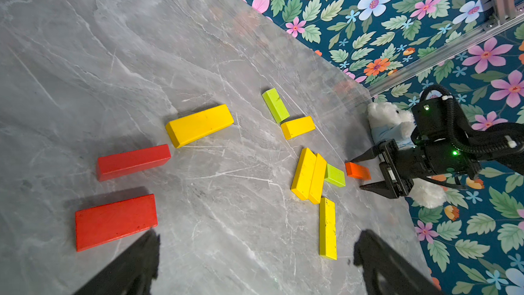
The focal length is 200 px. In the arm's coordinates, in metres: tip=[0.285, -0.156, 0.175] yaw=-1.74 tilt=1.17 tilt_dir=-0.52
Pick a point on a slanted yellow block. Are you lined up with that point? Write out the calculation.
Slanted yellow block: pixel (328, 251)
Where the gripper would land if lowered vertically: (158, 254)
Offset right in the image ≈ 0.257 m
Offset up in the image ≈ 0.007 m
Image right, in the arm's axes = (cos(yaw), sin(yaw)) = (cos(-1.74), sin(-1.74)) = (-0.168, -0.986)
Image up, in the arm's axes = (-sin(yaw), cos(yaw)) = (0.986, -0.168)
Move = offset right · image right + offset up · image up = 0.257 · (-0.168, -0.986) + 0.007 · (0.986, -0.168) = (-0.036, -0.255) m
Goal = tip + move = (0.285, -0.156) + (-0.036, -0.255) = (0.249, -0.411) m
Length of the move = √((-0.036)² + (-0.255)²) = 0.258 m
Lined up (within 0.02 m)? 0.258 ≥ 0.02, so no
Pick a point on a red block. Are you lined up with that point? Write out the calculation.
Red block: pixel (113, 221)
Where the gripper would land if lowered vertically: (158, 254)
Offset right in the image ≈ -0.047 m
Offset up in the image ≈ 0.022 m
Image right, in the arm's axes = (cos(yaw), sin(yaw)) = (cos(-1.74), sin(-1.74)) = (-0.168, -0.986)
Image up, in the arm's axes = (-sin(yaw), cos(yaw)) = (0.986, -0.168)
Move = offset right · image right + offset up · image up = -0.047 · (-0.168, -0.986) + 0.022 · (0.986, -0.168) = (0.030, 0.043) m
Goal = tip + move = (0.285, -0.156) + (0.030, 0.043) = (0.315, -0.113) m
Length of the move = √(0.030² + 0.043²) = 0.052 m
Lined up (within 0.02 m)? 0.052 ≥ 0.02, so no
